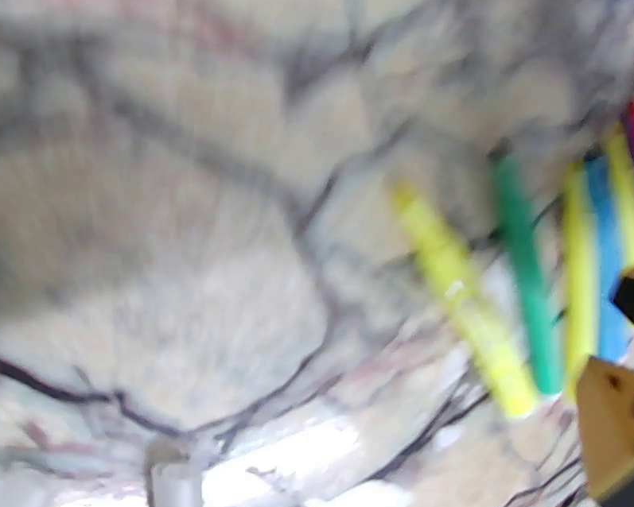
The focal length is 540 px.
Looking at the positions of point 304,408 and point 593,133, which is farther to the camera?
point 593,133

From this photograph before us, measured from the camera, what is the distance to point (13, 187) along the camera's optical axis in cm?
12.2

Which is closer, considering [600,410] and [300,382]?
[600,410]

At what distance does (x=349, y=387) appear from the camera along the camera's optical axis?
7.04 inches

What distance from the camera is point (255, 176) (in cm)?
15.7

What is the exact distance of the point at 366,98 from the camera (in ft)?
0.58

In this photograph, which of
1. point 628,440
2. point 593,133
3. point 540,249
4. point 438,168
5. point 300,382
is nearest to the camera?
point 628,440

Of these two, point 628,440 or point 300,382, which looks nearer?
point 628,440

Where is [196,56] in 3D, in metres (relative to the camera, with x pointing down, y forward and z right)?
(-0.059, 0.146, -0.033)

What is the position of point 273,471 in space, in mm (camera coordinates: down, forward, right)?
(72, 166, -13)

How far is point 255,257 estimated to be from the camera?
0.16 meters

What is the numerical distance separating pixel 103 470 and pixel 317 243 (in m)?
0.10

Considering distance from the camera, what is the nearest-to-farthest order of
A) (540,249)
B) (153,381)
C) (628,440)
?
(628,440) < (153,381) < (540,249)

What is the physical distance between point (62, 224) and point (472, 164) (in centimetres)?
15.1

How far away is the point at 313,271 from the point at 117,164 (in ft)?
0.23

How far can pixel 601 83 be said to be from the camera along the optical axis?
26.1 centimetres

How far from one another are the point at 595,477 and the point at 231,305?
0.12m

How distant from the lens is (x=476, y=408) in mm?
214

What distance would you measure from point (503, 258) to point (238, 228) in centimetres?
12.0

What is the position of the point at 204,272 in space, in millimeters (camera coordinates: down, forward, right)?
(5, 151, -32)

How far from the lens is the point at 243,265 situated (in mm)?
156

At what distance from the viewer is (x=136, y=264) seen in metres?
0.14
